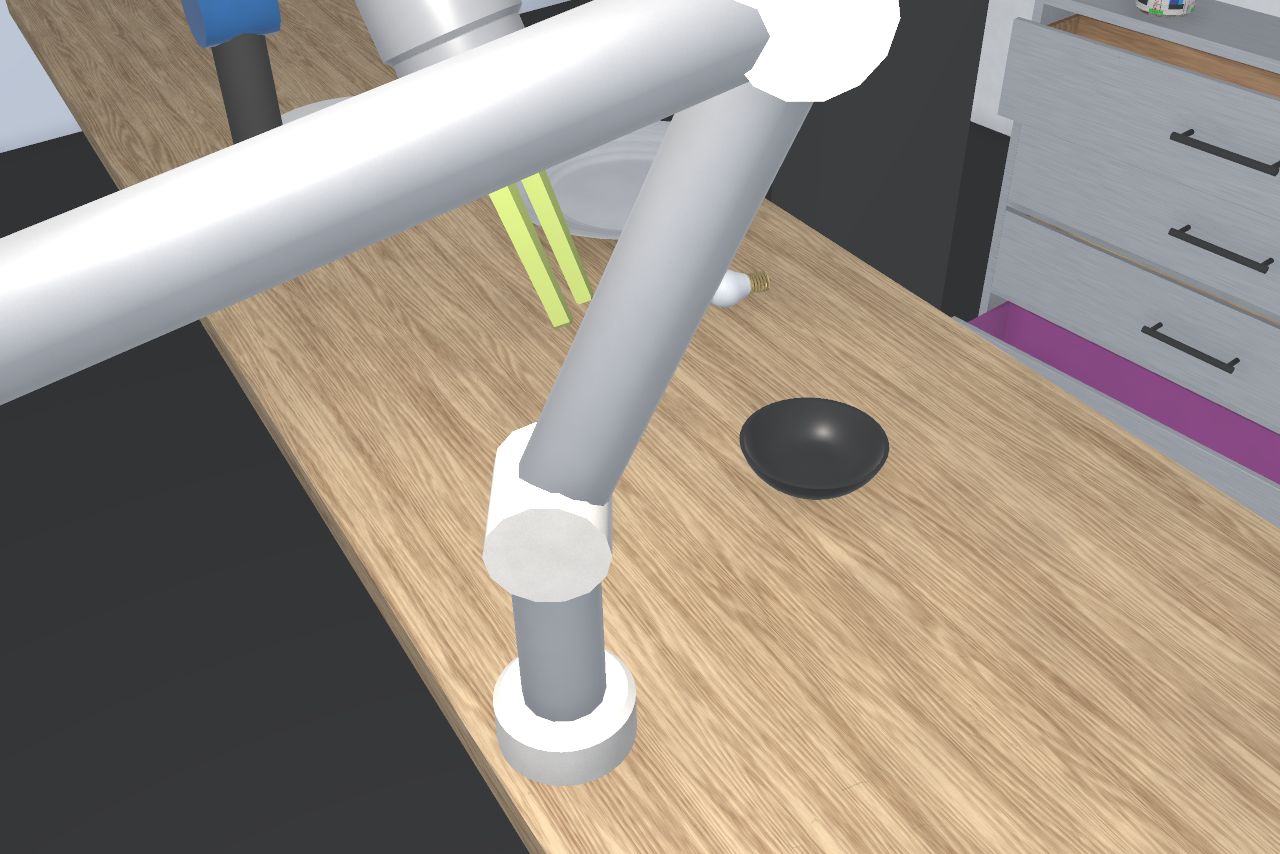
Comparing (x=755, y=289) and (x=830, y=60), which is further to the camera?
(x=755, y=289)

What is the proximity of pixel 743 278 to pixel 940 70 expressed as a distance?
1.341 meters

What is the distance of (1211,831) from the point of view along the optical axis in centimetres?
59.6

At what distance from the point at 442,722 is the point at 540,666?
4.228 ft

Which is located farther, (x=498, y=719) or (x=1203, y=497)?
(x=1203, y=497)

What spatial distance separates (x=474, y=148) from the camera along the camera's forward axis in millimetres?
368

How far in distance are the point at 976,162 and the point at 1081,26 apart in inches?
56.90

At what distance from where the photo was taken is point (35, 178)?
3.301 m

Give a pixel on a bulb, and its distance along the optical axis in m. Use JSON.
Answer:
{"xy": [739, 287], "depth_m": 0.970}

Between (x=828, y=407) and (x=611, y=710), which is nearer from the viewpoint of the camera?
(x=611, y=710)

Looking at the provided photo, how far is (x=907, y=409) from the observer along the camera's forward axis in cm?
87.3

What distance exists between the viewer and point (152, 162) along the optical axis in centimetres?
122.0

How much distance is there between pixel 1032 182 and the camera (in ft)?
6.404

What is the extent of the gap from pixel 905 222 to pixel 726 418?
1.538 metres

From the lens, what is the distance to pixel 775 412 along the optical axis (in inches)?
32.79

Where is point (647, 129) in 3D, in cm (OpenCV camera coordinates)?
(0.7, -29.7, 122.0)

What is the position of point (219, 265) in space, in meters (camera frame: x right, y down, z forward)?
(-0.121, -0.046, 0.351)

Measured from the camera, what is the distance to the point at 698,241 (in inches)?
17.64
